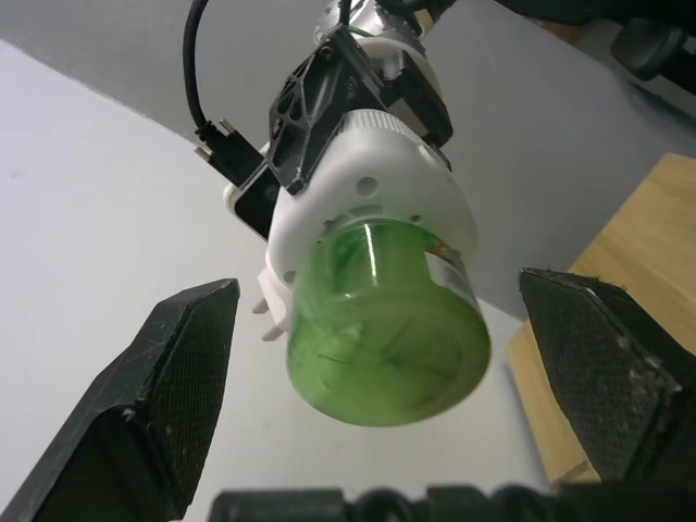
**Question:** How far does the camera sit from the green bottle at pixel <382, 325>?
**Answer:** Approx. 90 mm.

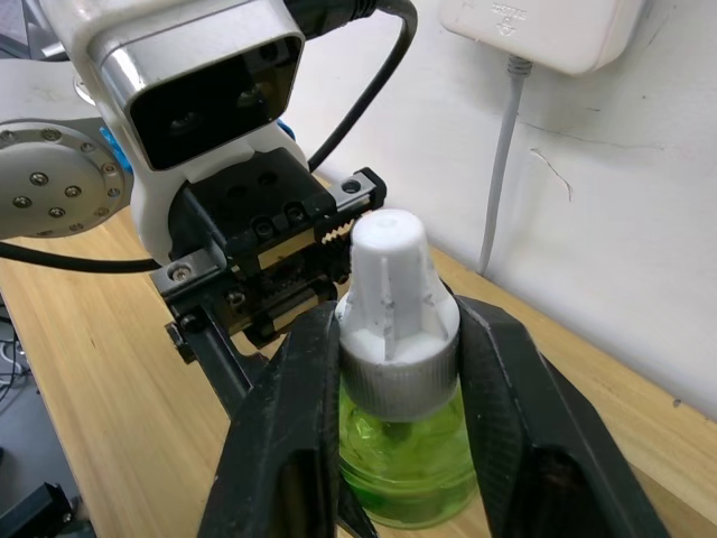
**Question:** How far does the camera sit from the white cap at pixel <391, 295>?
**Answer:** Approx. 79 mm.

